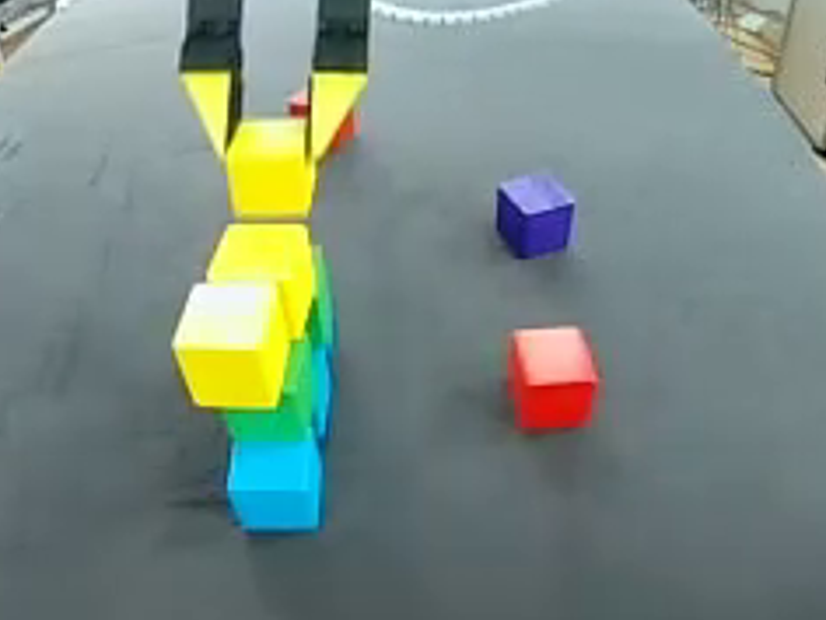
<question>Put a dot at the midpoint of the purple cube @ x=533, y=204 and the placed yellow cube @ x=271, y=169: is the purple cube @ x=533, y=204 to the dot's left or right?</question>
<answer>right</answer>
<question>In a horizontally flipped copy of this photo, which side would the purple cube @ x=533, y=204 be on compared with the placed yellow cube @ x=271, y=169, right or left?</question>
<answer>left</answer>
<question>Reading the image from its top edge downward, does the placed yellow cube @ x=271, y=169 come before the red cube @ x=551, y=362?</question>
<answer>yes</answer>
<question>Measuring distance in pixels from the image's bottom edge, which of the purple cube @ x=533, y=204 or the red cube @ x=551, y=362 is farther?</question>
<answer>the purple cube</answer>
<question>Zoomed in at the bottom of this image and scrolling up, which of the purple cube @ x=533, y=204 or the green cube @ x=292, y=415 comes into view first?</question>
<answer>the green cube</answer>
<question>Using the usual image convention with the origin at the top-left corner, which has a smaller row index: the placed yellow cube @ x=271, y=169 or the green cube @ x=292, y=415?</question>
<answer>the placed yellow cube</answer>
